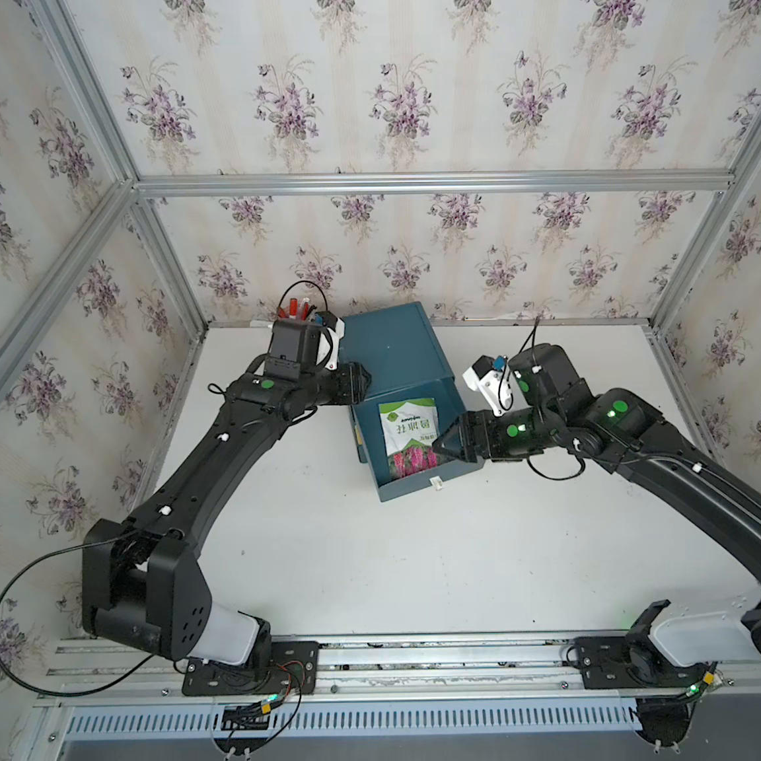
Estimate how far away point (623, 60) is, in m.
0.830
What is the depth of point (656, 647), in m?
0.634
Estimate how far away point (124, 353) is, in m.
0.948
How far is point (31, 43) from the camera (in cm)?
72.6
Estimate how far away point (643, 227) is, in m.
1.077
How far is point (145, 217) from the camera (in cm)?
99.1
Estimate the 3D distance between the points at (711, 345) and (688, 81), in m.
0.541
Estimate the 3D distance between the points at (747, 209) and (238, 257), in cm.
108.1
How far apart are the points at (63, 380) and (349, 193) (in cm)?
62.6
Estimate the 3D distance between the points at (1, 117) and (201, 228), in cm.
39.4
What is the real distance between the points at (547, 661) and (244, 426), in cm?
60.9
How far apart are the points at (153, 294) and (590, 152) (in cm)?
96.6
